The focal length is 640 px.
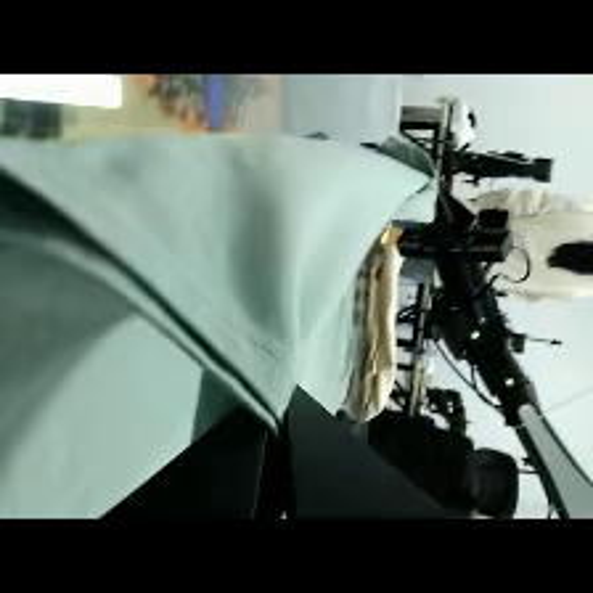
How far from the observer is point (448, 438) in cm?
188.7

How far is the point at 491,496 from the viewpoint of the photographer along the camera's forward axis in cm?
194.3

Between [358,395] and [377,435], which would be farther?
[377,435]

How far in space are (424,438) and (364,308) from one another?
42.76 inches

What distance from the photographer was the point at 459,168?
2395 millimetres

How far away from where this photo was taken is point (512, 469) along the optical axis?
1923 millimetres

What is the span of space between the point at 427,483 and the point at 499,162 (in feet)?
4.01

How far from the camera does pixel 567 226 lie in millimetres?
2228

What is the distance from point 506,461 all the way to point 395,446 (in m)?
0.34

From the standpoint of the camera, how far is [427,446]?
1.92 metres

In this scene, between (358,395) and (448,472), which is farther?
(448,472)

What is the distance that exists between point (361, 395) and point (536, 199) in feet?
5.15

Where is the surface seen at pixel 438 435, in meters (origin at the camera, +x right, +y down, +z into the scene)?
(0.484, 0.386, 1.901)

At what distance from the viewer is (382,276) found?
95.8cm

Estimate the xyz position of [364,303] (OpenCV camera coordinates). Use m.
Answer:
(0.131, -0.005, 0.951)

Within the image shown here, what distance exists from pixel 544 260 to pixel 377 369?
4.949ft

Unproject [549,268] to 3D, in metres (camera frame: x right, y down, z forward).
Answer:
(0.981, -0.136, 2.283)

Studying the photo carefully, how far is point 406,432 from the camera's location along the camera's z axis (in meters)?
1.94

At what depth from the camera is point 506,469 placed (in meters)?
1.93

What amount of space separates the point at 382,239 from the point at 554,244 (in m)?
1.55
